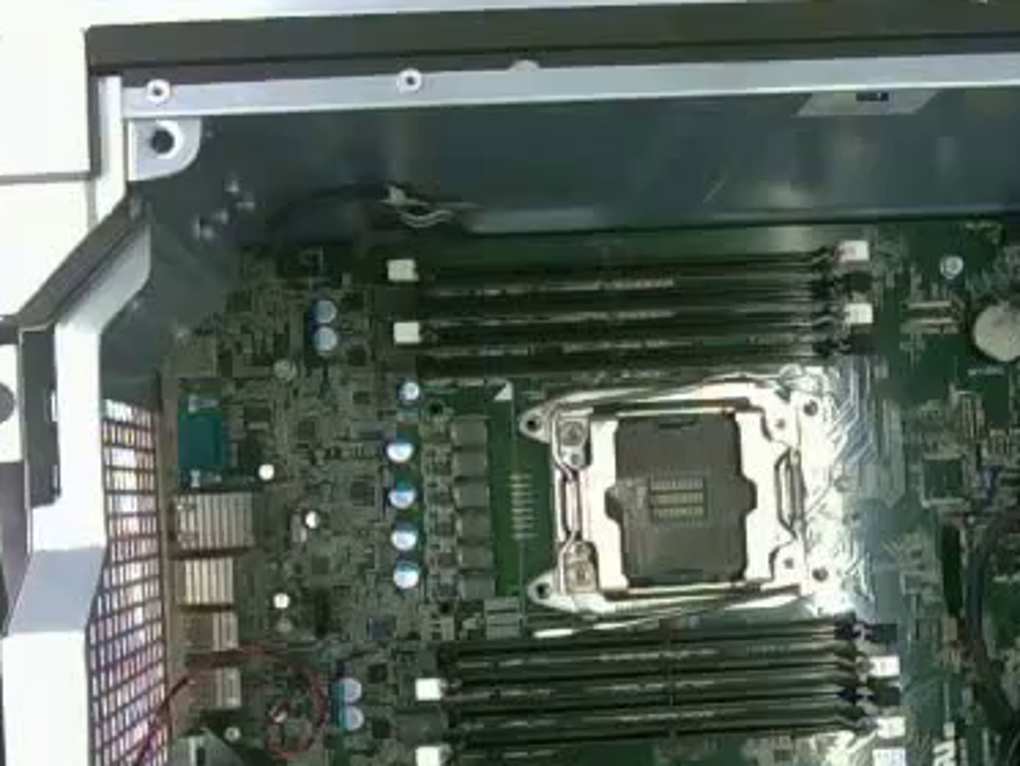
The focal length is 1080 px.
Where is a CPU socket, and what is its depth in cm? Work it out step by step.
Position in the image: (676, 485)
Endpoints: (554, 503), (805, 491)
Size in pixels = sqrt((805 - 554)^2 + (503 - 491)^2) = 251 px
True size ≈ 8.4 cm
Depth = focal length * true size / size in pixels = 1080 * 8.4 / 251 = 36.1 cm
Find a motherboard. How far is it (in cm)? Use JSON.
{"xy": [572, 532], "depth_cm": 35.7}
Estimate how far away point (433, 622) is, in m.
0.36
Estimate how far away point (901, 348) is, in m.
0.37
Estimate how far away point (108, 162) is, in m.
0.21
